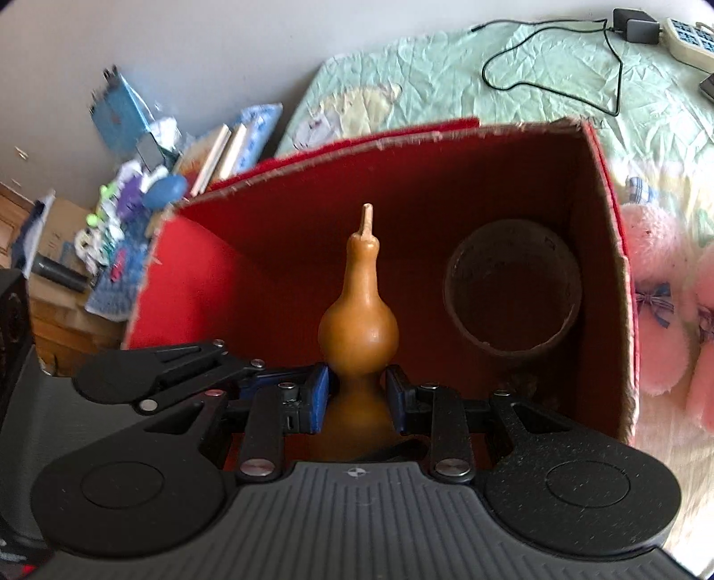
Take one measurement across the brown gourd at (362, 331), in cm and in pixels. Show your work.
Physical span ~ 3.3 cm
Edges: (318, 332), (398, 331)
Span in the image = sqrt((398 - 318)**2 + (332 - 331)**2) = 80 px
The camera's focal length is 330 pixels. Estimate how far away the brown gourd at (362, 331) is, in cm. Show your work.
Depth = focal length * physical span / span in the image = 330 * 3.3 / 80 = 13.6 cm
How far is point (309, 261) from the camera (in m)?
0.311
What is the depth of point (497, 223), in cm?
18.7
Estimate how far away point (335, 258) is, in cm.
29.6
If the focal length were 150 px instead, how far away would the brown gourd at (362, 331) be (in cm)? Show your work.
Depth = focal length * physical span / span in the image = 150 * 3.3 / 80 = 6.2 cm
